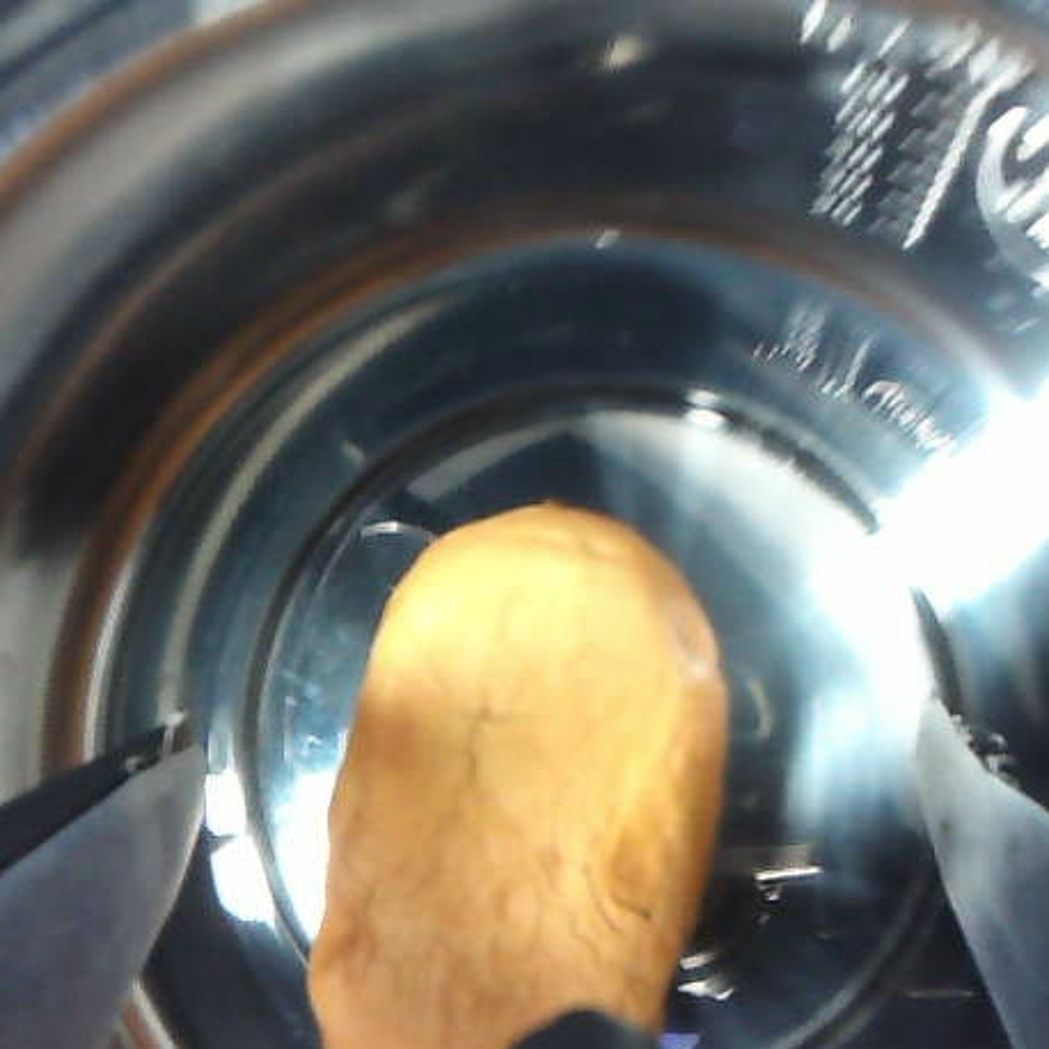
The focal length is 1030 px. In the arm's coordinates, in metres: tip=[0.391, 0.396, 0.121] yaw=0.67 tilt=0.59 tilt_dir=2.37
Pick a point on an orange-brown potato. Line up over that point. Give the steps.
Orange-brown potato: pixel (530, 782)
Spot straight below the gripper: (567, 745)
Gap right in the picture ≈ -0.005 m
Gap up in the picture ≈ -0.004 m
Picture right, in the arm's axes = (cos(yaw), sin(yaw)) = (cos(0.67), sin(0.67)) = (0.784, 0.621)
Picture up, in the arm's axes = (-sin(yaw), cos(yaw)) = (-0.621, 0.784)
Move = gap right × picture right + gap up × picture up = -0.005 × (0.784, 0.621) + (-0.004) × (-0.621, 0.784) = (-0.001, -0.006) m
Goal = tip + move = (0.391, 0.396) + (-0.001, -0.006) = (0.390, 0.390) m
Length of the move = √((-0.001)² + (-0.006)²) = 0.006 m
Lined up to begin with (within 0.02 m)? 0.006 < 0.02, so yes
